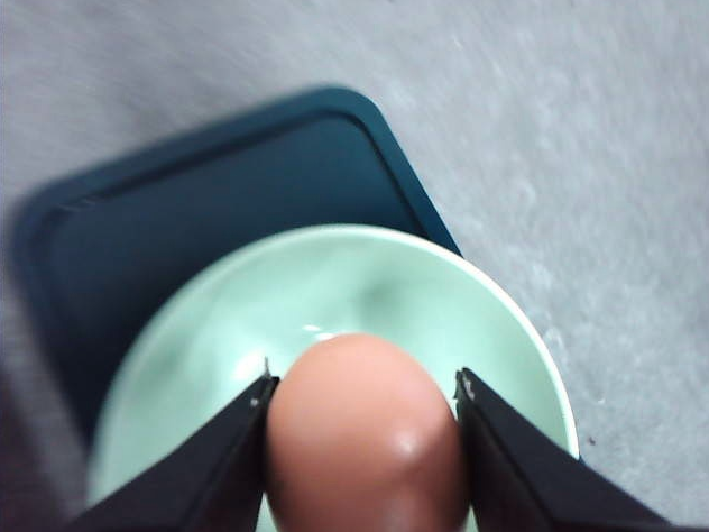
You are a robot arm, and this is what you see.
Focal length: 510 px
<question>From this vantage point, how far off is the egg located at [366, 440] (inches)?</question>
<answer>3.9</answer>
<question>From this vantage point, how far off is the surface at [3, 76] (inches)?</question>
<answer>8.9</answer>
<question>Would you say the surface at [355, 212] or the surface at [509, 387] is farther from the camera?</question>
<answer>surface at [355, 212]</answer>
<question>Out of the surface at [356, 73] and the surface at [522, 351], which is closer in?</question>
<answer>surface at [522, 351]</answer>
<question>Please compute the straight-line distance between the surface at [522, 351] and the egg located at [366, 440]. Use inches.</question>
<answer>3.4</answer>
